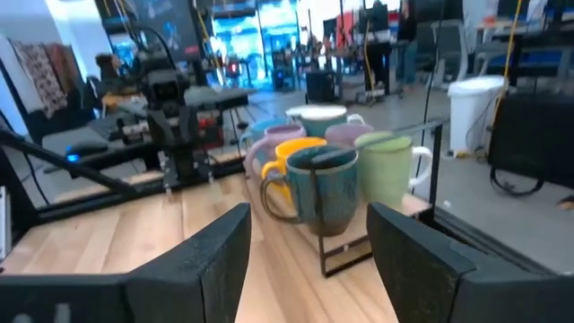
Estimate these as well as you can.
From the TCP, which is closer: the handle located at x=421, y=152 or the blue mug located at x=335, y=171? Return JSON.
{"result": "blue mug"}

After going 50 cm forward, am I still short of the pale green mug located at x=386, y=158? Return JSON.
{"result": false}

How far laterally do the gripper fingers have to travel to be aligned with the pale green mug located at x=386, y=158? Measure in cm. Return JSON. Use signs: + is left.
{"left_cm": -13.3}

